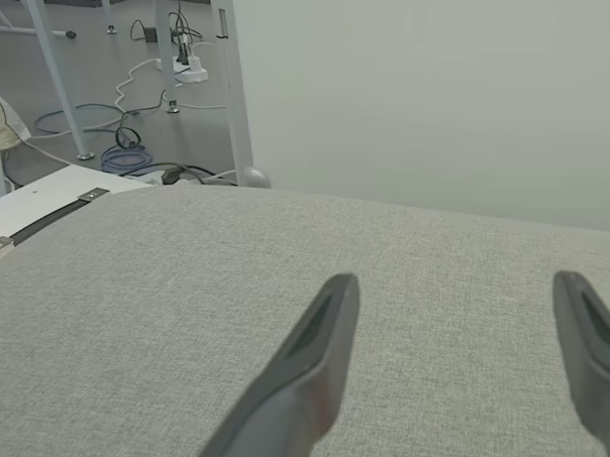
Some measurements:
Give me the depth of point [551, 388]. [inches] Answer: about 9.5 in
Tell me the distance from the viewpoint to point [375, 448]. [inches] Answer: about 9.0 in
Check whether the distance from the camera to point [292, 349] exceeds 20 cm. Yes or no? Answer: no
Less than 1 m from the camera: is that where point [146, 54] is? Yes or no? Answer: no
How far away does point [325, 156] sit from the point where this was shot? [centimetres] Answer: about 71.1 cm
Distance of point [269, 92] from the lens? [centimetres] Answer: about 69.2 cm
